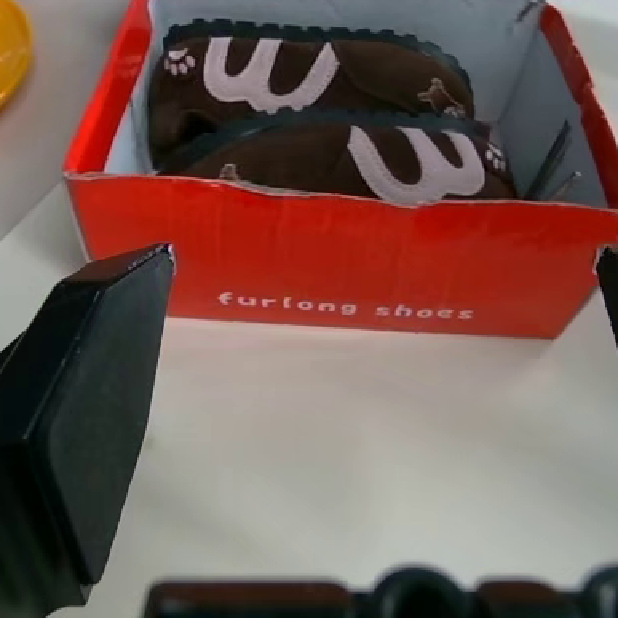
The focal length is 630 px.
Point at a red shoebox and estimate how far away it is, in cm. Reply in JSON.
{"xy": [489, 267], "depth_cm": 24.3}
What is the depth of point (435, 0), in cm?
31.3
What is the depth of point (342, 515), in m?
0.227
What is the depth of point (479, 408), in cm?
25.9
